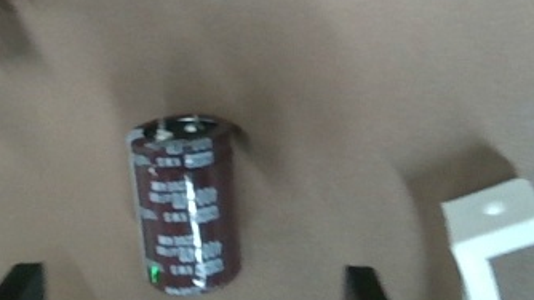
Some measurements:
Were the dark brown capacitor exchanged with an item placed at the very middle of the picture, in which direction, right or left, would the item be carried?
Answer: left
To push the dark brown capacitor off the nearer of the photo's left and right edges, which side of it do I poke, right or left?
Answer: right
